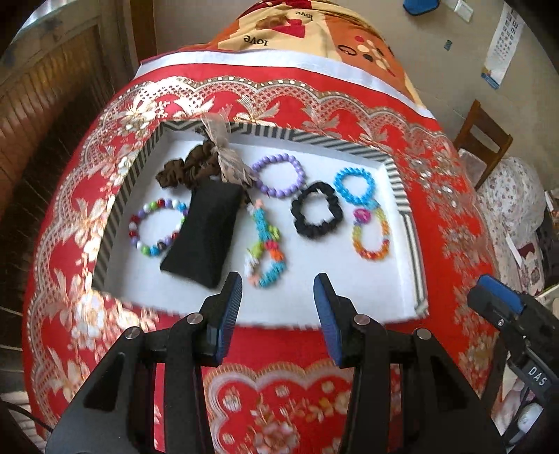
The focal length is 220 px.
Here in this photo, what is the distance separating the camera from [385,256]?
236 mm

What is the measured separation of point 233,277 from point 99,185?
0.856 ft

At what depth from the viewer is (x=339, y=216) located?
23.9cm

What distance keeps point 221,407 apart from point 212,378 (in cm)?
3.2

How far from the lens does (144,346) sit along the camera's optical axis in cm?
6.3

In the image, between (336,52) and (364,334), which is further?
(336,52)

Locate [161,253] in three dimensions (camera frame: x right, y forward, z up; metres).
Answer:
(-0.117, 0.196, -0.024)

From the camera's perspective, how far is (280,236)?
226 mm

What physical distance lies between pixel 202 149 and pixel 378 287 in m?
0.26

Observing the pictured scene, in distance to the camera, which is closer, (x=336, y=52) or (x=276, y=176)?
(x=276, y=176)

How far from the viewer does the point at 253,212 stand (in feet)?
0.73

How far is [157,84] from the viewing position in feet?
0.95

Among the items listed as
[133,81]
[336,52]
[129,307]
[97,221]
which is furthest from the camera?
[336,52]

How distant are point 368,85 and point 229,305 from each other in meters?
0.47

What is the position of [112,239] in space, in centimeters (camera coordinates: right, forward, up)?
(-16.3, 16.9, -1.0)

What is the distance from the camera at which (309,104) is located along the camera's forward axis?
323 mm

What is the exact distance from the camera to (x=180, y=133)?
25.4 centimetres

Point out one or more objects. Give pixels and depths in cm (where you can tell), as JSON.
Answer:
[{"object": "orange-yellow bracelet", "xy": [372, 238]}, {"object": "blue bracelet", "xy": [356, 183]}, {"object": "black scrunchie", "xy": [316, 211], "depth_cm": 24.7}, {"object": "black pouch", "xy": [204, 230], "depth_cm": 17.7}, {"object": "multicolour bead bracelet", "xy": [157, 227]}, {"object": "red gold-patterned cloth", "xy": [287, 401], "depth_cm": 15.4}]
